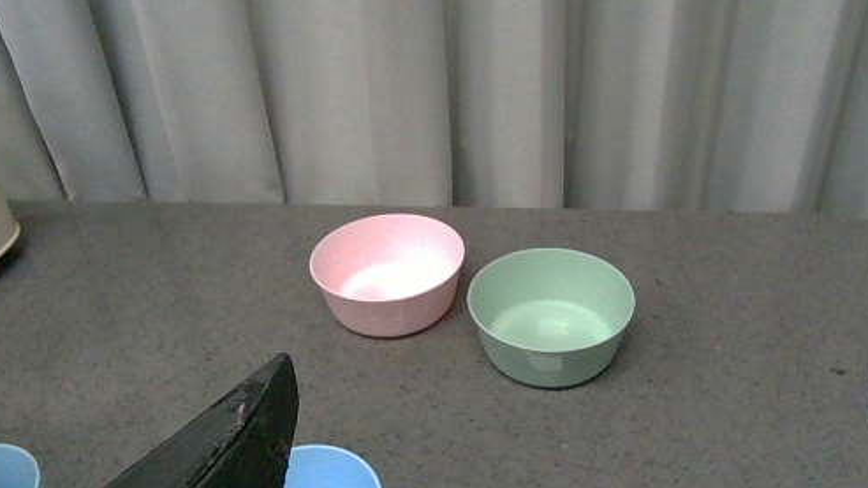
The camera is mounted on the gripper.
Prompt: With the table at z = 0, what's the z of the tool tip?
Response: 280mm

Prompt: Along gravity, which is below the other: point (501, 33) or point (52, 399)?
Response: Point (52, 399)

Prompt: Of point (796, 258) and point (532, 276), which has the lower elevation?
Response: Point (796, 258)

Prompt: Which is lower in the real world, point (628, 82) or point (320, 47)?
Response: Point (628, 82)

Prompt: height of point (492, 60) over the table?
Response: 152mm

